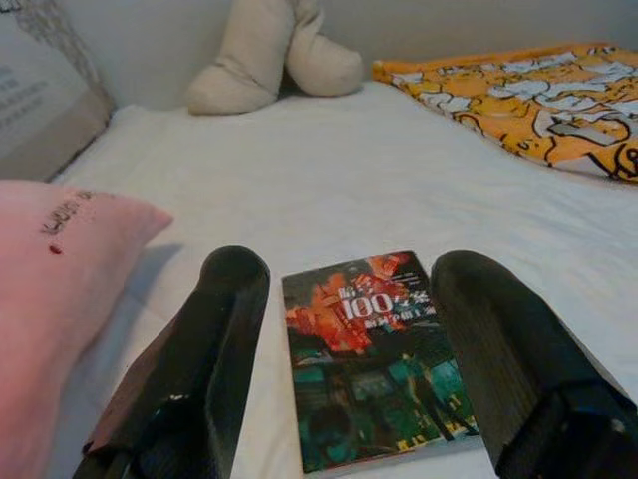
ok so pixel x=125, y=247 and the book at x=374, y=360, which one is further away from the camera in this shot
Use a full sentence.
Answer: Between pixel x=125, y=247 and the book at x=374, y=360, the greater distance from the camera belongs to pixel x=125, y=247.
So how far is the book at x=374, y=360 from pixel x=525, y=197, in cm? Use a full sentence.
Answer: As the crow flies, the book at x=374, y=360 to pixel x=525, y=197 is 35.0 cm.
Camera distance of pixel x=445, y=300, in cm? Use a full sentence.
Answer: Pixel x=445, y=300 sits 10.0 cm from the camera.
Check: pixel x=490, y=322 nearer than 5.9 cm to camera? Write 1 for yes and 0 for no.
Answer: 0
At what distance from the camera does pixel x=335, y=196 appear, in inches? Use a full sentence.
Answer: In this image, the depth of pixel x=335, y=196 is roughly 23.4 in.
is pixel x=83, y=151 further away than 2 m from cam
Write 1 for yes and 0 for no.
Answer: 0
